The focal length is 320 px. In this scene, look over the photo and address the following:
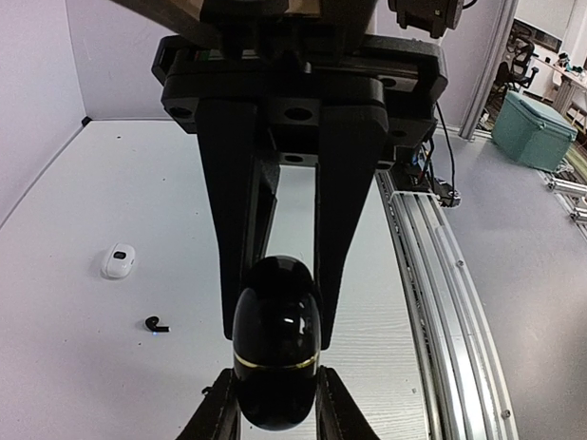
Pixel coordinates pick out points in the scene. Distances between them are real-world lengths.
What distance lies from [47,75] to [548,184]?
1.29m

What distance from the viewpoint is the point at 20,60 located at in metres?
0.43

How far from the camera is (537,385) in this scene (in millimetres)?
323

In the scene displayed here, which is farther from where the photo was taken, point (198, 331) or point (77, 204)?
point (77, 204)

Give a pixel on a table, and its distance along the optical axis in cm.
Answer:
(71, 373), 29.4 cm

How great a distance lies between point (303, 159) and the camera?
14.2 centimetres

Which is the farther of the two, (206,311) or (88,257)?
(88,257)

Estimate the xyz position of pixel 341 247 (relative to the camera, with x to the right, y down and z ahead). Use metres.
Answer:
(0.014, 0.008, 0.096)

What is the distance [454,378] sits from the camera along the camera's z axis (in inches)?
13.28

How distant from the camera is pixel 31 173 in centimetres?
54.0

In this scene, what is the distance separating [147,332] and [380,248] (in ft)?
1.17

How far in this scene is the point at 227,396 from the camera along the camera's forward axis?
77mm

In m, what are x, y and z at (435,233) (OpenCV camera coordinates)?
(0.242, 0.023, 0.516)

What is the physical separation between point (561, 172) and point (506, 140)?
248 mm

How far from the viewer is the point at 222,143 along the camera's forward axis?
9.3 cm

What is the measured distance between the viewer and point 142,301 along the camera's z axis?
15.06 inches

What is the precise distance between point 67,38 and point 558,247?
4.005 ft

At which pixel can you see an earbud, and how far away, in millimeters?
[154,327], 356 millimeters

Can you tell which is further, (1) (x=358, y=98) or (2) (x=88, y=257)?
(2) (x=88, y=257)
